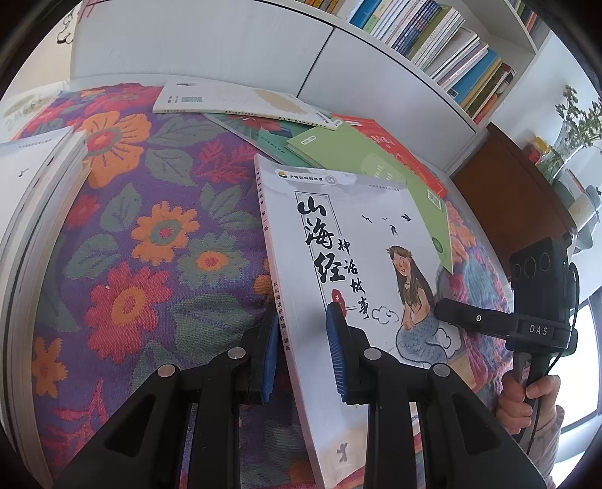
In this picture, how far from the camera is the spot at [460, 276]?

0.230 m

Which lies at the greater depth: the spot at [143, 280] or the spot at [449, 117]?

the spot at [449, 117]

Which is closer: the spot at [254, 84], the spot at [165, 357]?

the spot at [165, 357]

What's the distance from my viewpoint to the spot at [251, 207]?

0.155 m

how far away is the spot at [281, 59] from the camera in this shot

0.302 m

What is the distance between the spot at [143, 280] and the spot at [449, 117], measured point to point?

0.656 m

